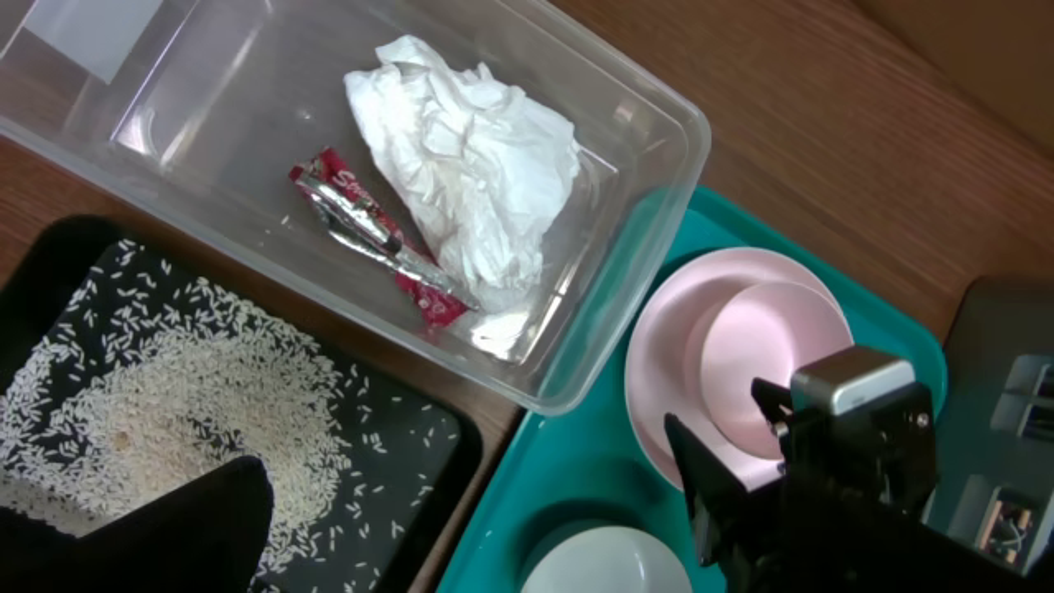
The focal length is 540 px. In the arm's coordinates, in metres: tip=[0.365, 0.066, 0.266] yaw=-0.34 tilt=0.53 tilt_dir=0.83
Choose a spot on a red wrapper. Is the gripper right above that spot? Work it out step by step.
Red wrapper: pixel (440, 307)
Going straight down, the gripper lands at: (449, 374)
Offset right in the image ~ 0.001 m
Offset up in the image ~ 0.034 m
Image right, in the arm's axes = (cos(yaw), sin(yaw)) = (cos(-0.34), sin(-0.34)) = (0.943, -0.333)
Image up, in the arm's axes = (-sin(yaw), cos(yaw)) = (0.333, 0.943)
Move = offset right * image right + offset up * image up = 0.001 * (0.943, -0.333) + 0.034 * (0.333, 0.943) = (0.012, 0.032) m
Target = tip + move = (0.365, 0.066) + (0.012, 0.032) = (0.377, 0.098) m
Distance to move = sqrt(0.012**2 + 0.032**2) = 0.034 m
Lined up (within 0.02 m)? 0.034 >= 0.02, so no
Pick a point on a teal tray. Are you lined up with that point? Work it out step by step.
Teal tray: pixel (577, 478)
Going straight down, the gripper lands at: (449, 374)
Offset right in the image ~ 0.098 m
Offset up in the image ~ -0.086 m
Image right, in the arm's axes = (cos(yaw), sin(yaw)) = (cos(-0.34), sin(-0.34)) = (0.943, -0.333)
Image up, in the arm's axes = (-sin(yaw), cos(yaw)) = (0.333, 0.943)
Move = offset right * image right + offset up * image up = 0.098 * (0.943, -0.333) + (-0.086) * (0.333, 0.943) = (0.064, -0.114) m
Target = tip + move = (0.365, 0.066) + (0.064, -0.114) = (0.429, -0.048) m
Distance to move = sqrt(0.064**2 + (-0.114)**2) = 0.131 m
Lined up (within 0.02 m)? 0.131 >= 0.02, so no
